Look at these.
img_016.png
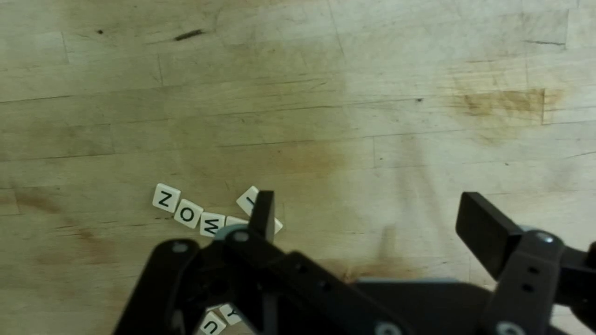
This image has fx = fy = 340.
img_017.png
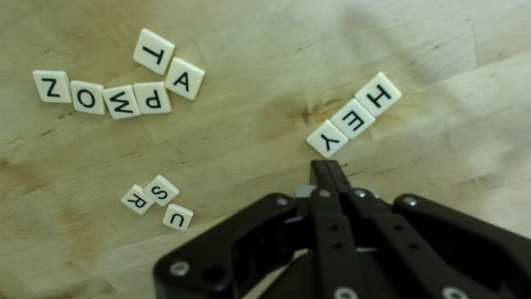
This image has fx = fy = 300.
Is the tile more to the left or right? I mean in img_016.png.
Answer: left
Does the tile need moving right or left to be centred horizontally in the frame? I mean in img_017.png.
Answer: right
